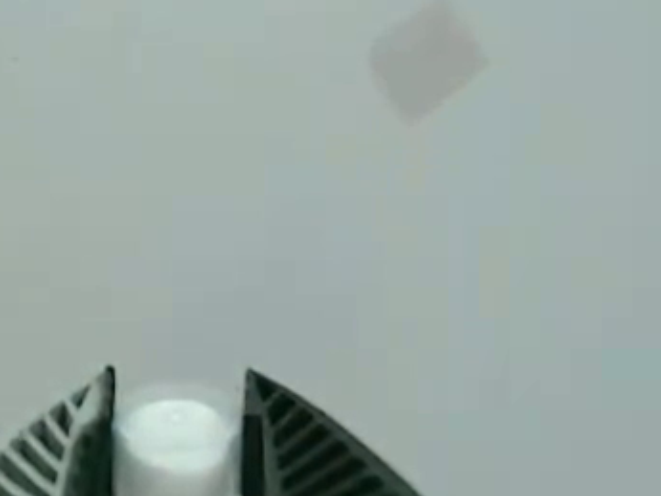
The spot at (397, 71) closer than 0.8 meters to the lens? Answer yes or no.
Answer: Yes
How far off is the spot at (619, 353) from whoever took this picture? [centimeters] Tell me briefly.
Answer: The distance between the lens and the spot at (619, 353) is 64.1 centimeters.
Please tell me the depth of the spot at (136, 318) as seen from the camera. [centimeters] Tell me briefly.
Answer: From the lens, the spot at (136, 318) is about 53.3 centimeters away.
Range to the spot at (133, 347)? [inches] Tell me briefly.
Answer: The spot at (133, 347) has a depth from the camera of 21.4 inches.
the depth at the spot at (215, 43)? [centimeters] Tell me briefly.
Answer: The spot at (215, 43) has a depth from the camera of 46.2 centimeters.
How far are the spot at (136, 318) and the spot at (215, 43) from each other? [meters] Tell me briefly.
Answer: As the crow flies, the spot at (136, 318) to the spot at (215, 43) is 0.181 meters.
